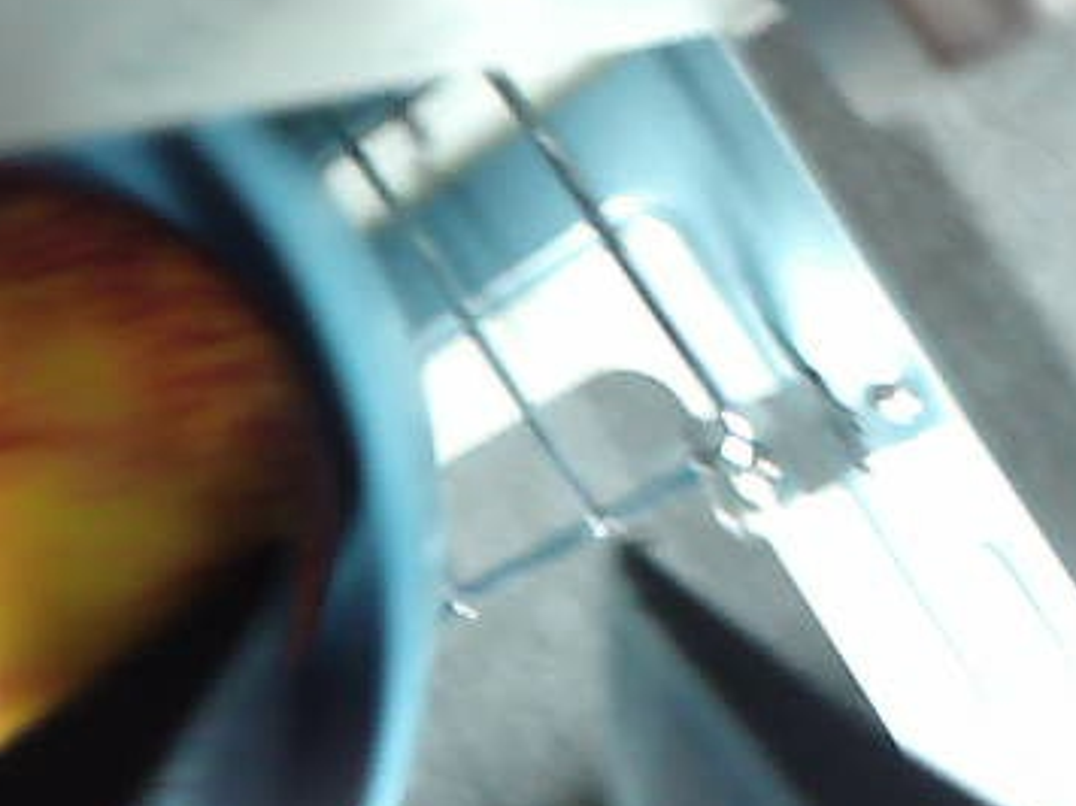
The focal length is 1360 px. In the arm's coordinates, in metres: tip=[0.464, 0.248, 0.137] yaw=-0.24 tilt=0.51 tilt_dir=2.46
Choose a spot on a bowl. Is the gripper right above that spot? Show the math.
Bowl: pixel (374, 501)
Spot straight below the gripper: (456, 574)
Error right in the image ≈ -0.003 m
Error up in the image ≈ 0.009 m
Image right, in the arm's axes = (cos(yaw), sin(yaw)) = (cos(-0.24), sin(-0.24)) = (0.971, -0.238)
Image up, in the arm's axes = (-sin(yaw), cos(yaw)) = (0.238, 0.971)
Move = error right * image right + error up * image up = -0.003 * (0.971, -0.238) + 0.009 * (0.238, 0.971) = (-0.001, 0.009) m
Target = tip + move = (0.464, 0.248) + (-0.001, 0.009) = (0.463, 0.257) m
Length of the move = sqrt((-0.001)^2 + 0.009^2) = 0.009 m
Lined up (within 0.02 m)? 0.009 < 0.02, so yes
